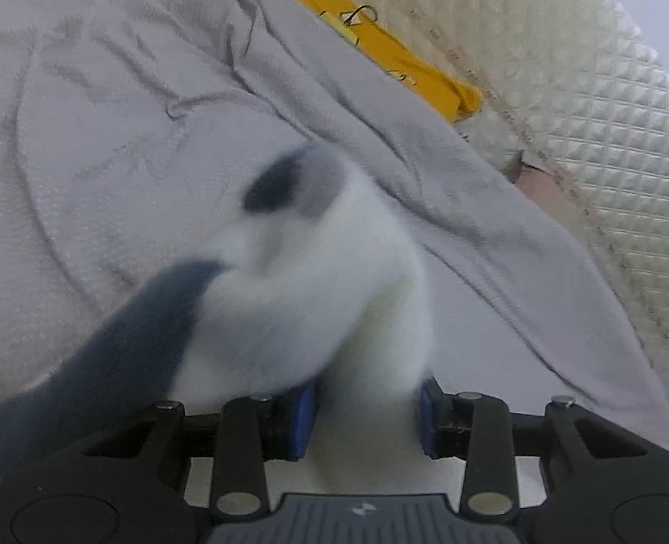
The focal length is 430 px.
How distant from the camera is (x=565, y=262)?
65.9 cm

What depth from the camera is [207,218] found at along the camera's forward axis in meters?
0.336

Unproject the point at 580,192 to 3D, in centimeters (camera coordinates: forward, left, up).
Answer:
(84.3, -55.8, 18.4)

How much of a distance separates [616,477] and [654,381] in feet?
3.094

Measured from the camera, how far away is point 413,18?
784 mm

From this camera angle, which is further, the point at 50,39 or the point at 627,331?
the point at 627,331

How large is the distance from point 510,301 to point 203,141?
504 millimetres

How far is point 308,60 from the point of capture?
1.754ft

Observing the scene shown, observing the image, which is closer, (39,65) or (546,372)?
(39,65)

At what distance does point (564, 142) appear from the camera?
0.807 metres

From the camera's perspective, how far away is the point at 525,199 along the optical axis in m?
0.652

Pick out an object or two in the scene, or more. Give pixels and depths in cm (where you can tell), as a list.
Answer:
- yellow cloth [395,57]: 74.4 cm
- grey-blue band [98,359]
- cream quilted headboard [623,120]: 73.2 cm
- grey bedsheet [52,120]: 26.9 cm

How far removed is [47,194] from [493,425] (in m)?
0.297

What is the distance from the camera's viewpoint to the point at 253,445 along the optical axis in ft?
0.259

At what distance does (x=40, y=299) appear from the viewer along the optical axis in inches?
8.46

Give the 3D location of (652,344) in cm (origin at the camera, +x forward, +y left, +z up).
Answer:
(94.0, -89.0, -20.7)

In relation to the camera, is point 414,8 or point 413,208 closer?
point 413,208

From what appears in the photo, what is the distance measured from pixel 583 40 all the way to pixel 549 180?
0.330 m
